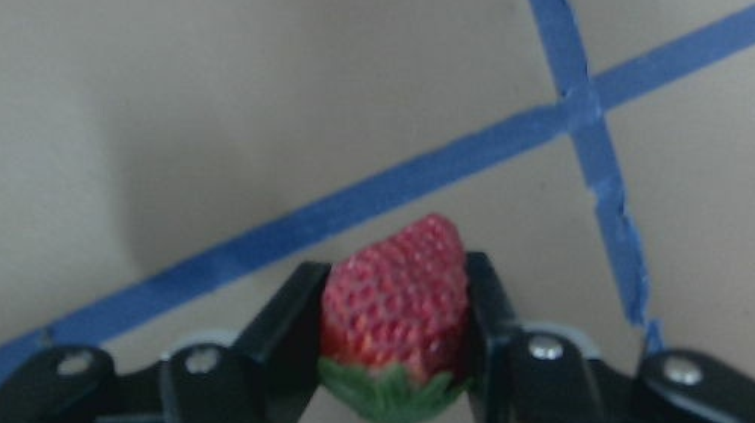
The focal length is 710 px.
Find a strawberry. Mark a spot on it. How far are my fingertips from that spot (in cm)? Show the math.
Where the fingertips would meet: pixel (388, 298), depth ≈ 15.9 cm
Strawberry: pixel (394, 299), depth ≈ 13.1 cm
Forward = object depth - fingertip depth = 13.1 - 15.9 = -2.8 cm
Right of the fingertips ≈ -0.1 cm
Down from the fingertips ≈ -0.7 cm
Total distance = √(forward² + right² + down²) = √((-2.8)² + (-0.1)² + (-0.7)²) = 2.9 cm
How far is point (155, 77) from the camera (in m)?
0.154
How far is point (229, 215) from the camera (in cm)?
16.2
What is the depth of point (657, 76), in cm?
17.7
